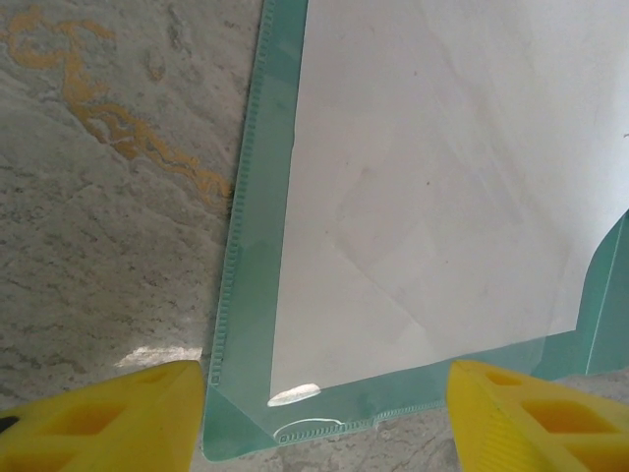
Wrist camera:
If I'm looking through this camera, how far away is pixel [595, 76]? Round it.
Roughly 8 inches.
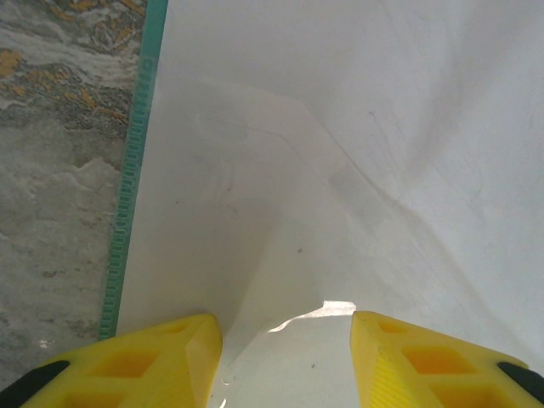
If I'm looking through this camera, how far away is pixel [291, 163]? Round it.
Roughly 4 inches.
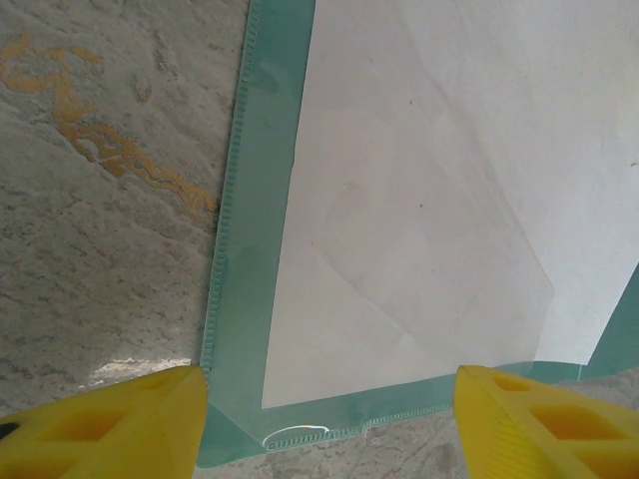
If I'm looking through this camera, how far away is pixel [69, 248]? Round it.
Roughly 4 inches.
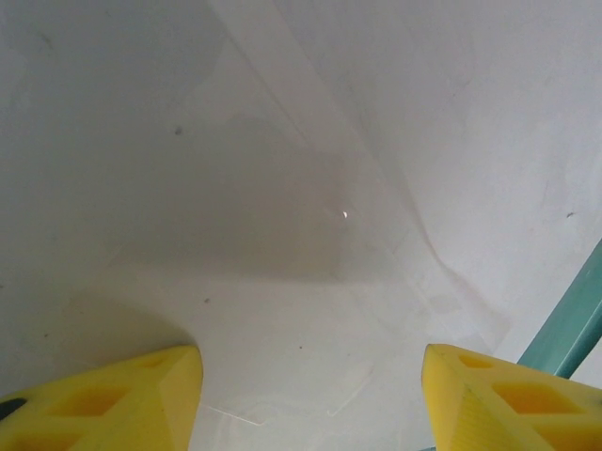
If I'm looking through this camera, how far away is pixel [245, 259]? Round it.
Roughly 3 inches.
